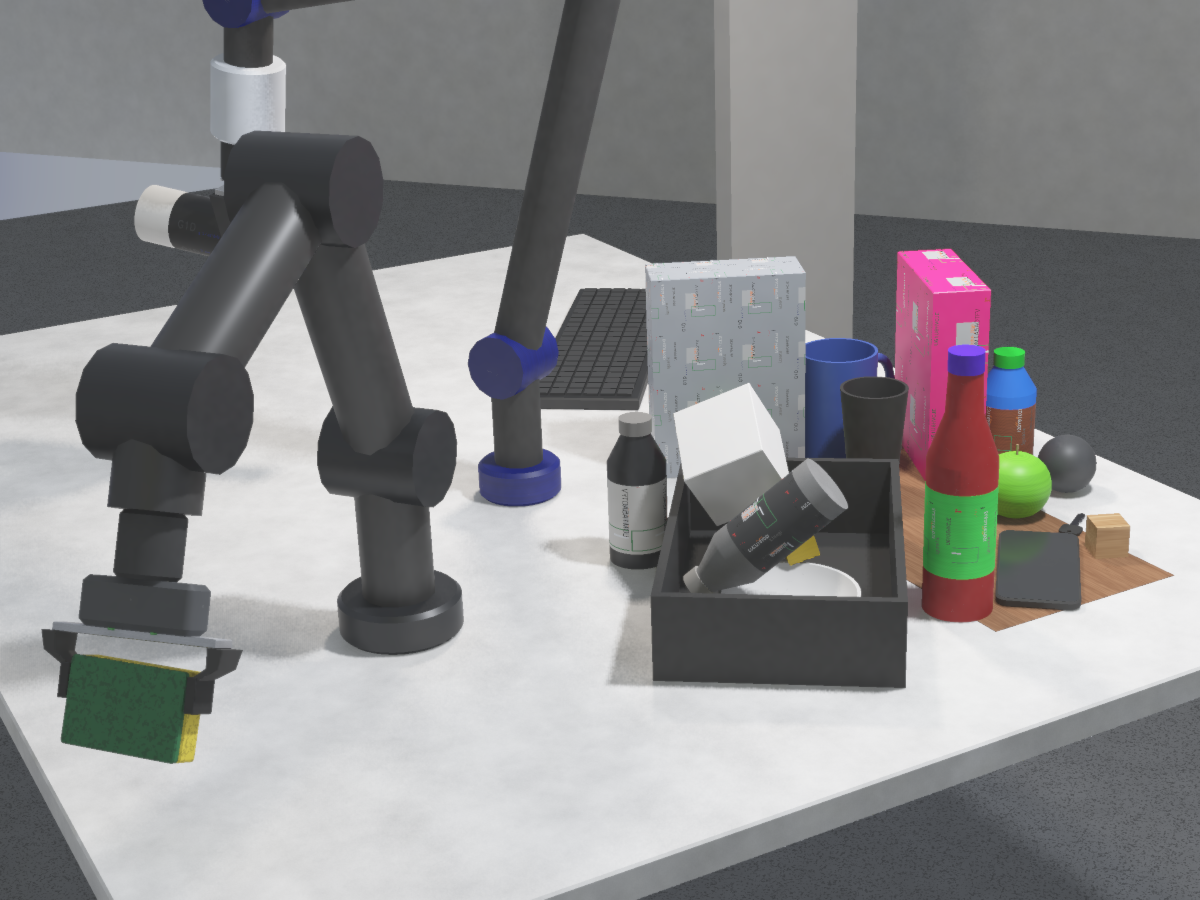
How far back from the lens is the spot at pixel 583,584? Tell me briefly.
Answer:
167cm or so.
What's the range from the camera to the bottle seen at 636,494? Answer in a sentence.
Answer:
Its depth is about 167cm.
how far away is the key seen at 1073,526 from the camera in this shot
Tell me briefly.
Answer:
174cm.
